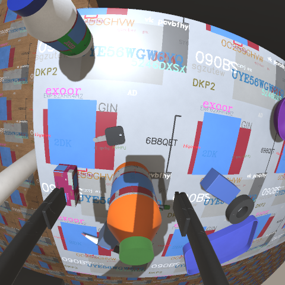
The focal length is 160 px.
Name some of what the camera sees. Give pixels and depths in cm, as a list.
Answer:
- bottle (134, 213): 14.0 cm
- key (112, 136): 22.7 cm
- box (68, 182): 21.5 cm
- block (107, 238): 24.2 cm

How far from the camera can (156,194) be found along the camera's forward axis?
0.872 ft

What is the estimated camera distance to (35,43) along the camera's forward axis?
0.742 meters

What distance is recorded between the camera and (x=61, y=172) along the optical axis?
210mm

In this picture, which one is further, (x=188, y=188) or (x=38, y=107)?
(x=188, y=188)

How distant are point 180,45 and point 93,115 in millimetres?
162

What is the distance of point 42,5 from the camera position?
0.226 feet

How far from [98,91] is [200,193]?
0.242 metres

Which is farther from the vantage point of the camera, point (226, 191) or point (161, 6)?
point (161, 6)

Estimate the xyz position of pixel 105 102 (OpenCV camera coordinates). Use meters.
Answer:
(-0.051, -0.055, 0.215)

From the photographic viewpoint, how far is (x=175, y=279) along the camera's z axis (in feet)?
5.263

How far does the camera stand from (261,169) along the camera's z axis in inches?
10.95

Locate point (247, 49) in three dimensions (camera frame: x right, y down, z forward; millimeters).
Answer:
(183, -158, 207)

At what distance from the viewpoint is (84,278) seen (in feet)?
4.790

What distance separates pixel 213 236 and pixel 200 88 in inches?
12.50

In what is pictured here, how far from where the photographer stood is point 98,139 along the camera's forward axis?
22.7 centimetres

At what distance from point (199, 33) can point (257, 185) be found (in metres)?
0.319
